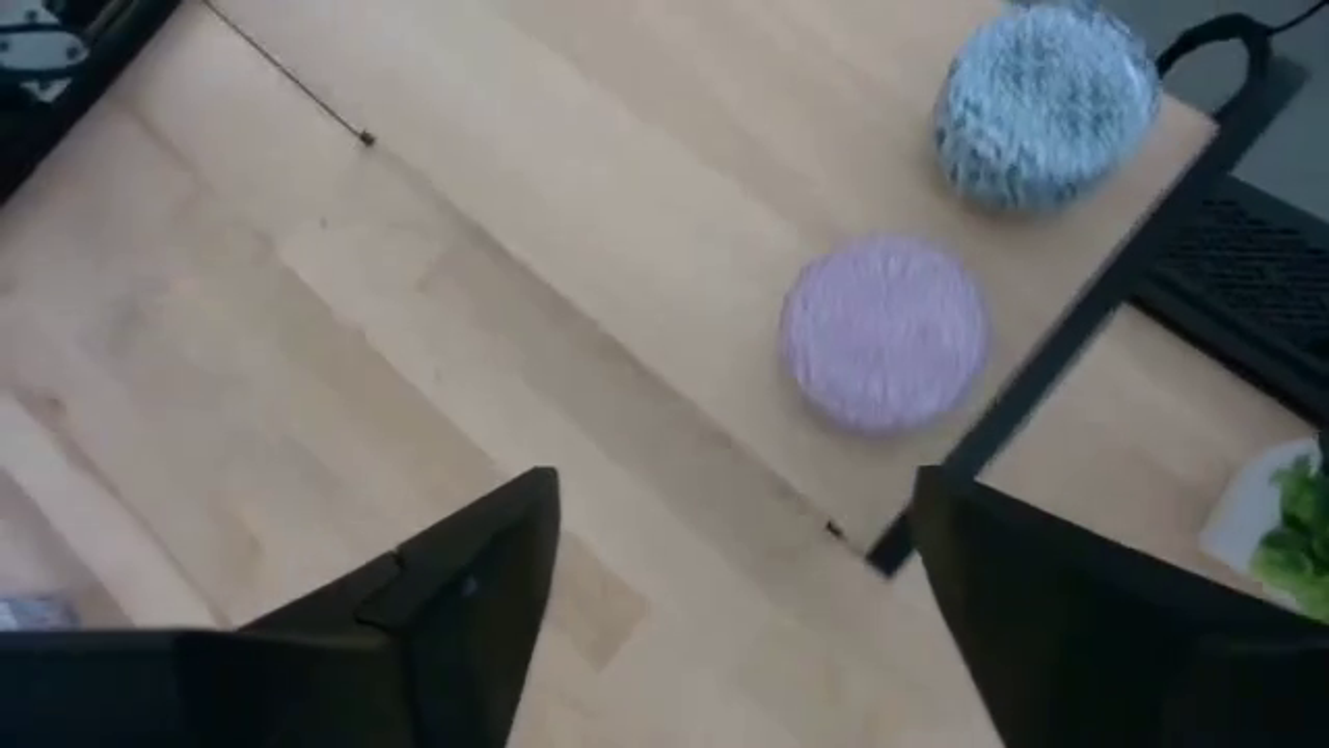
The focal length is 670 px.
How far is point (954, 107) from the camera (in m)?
0.217
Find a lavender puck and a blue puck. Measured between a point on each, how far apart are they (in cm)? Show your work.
Lavender puck: at (883, 331), depth ≈ 20.5 cm
Blue puck: at (1047, 104), depth ≈ 21.1 cm
Difference across the image ≈ 9.0 cm
Depth difference = 21.1 − 20.5 = 0.6 cm
Total distance = √(difference across the image² + depth difference²) = √(9.0² + 0.6²) = 9.0 cm
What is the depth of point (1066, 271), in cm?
23.8
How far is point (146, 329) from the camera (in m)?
0.466
